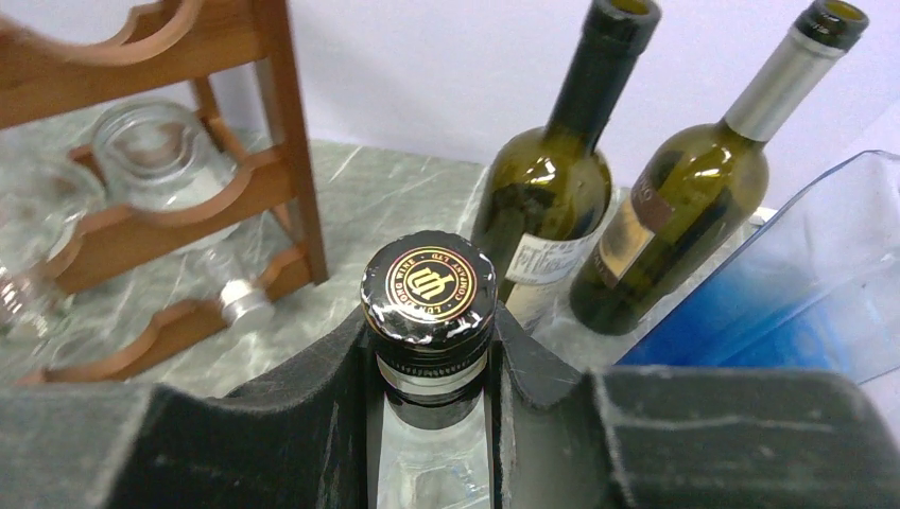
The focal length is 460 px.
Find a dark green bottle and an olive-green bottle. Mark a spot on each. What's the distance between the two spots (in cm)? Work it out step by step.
Dark green bottle: pixel (547, 191), depth ≈ 24.8 cm
Olive-green bottle: pixel (679, 202), depth ≈ 29.7 cm
Difference across the image ≈ 9.6 cm
Depth difference = 29.7 - 24.8 = 4.9 cm
Distance = sqrt(difference across the image^2 + depth difference^2) = sqrt(9.6^2 + 4.9^2) = 10.8 cm
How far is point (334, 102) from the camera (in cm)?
50.1
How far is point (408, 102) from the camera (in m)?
0.497
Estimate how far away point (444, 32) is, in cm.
43.6
